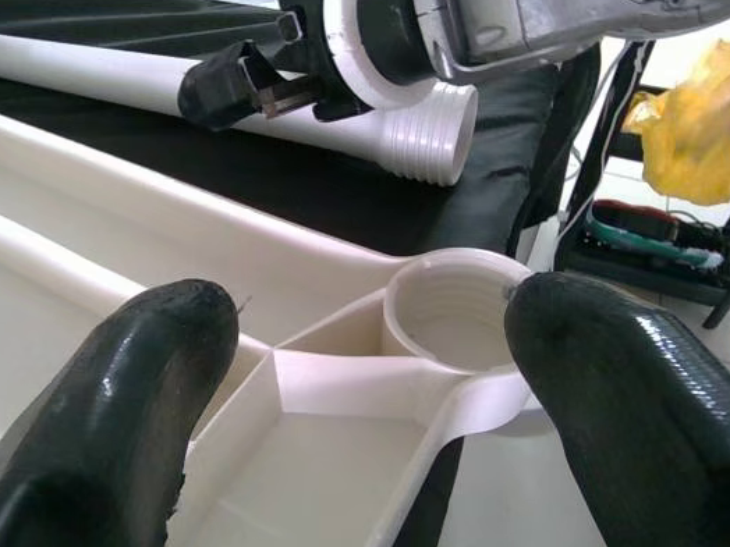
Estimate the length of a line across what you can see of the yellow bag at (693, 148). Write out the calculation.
True span ≈ 19.4 cm
Edges: (693, 64), (693, 203)
Apparent span = 203 - 64 = 139 px
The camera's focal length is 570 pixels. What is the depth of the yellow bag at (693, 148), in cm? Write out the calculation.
Depth = focal length · true span / apparent span = 570 · 19.4 / 139 = 79.6 cm
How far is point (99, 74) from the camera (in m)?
0.400
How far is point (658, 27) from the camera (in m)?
0.167
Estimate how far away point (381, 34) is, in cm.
20.1
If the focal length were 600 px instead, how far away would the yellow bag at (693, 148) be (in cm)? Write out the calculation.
Depth = focal length · true span / apparent span = 600 · 19.4 / 139 = 83.7 cm
